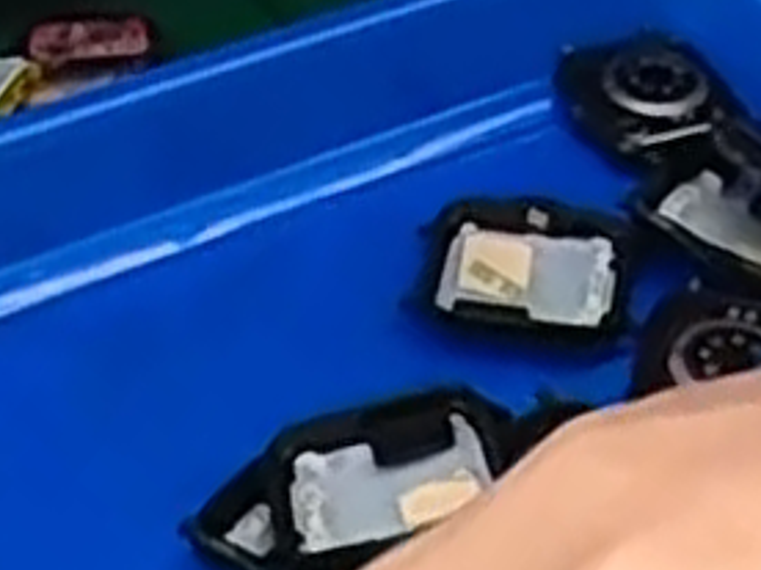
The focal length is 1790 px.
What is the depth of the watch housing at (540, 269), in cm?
37.9
